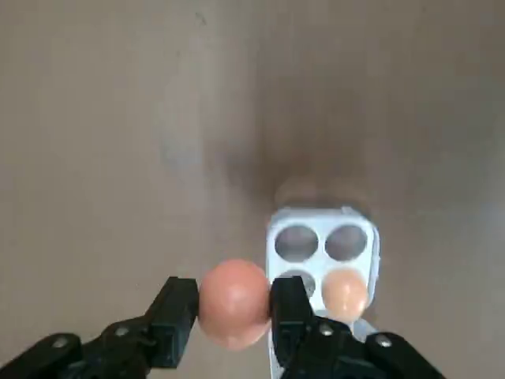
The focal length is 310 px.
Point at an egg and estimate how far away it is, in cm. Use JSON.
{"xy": [233, 319], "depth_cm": 12.2}
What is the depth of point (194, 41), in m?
0.263
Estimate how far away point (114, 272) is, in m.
0.319
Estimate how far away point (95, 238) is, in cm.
30.8
